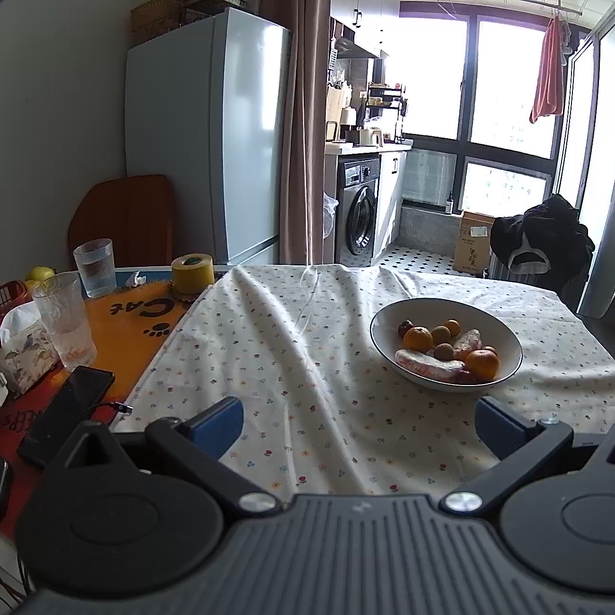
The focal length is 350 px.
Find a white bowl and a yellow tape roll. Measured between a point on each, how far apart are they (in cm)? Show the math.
White bowl: at (426, 312), depth: about 52.6 cm
Yellow tape roll: at (192, 270), depth: about 56.9 cm
Gap in the image plane: about 40.3 cm
Depth gap = 56.9 - 52.6 = 4.3 cm
Total distance = sqrt(gap in the image plane^2 + depth gap^2) = sqrt(40.3^2 + 4.3^2) = 40.5 cm
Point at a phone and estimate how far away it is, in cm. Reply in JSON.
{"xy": [87, 385], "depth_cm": 33.9}
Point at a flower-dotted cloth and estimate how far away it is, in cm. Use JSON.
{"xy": [279, 338], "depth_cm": 46.9}
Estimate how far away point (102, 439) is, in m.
0.069
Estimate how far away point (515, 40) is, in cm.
193.3
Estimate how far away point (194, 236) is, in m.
1.081
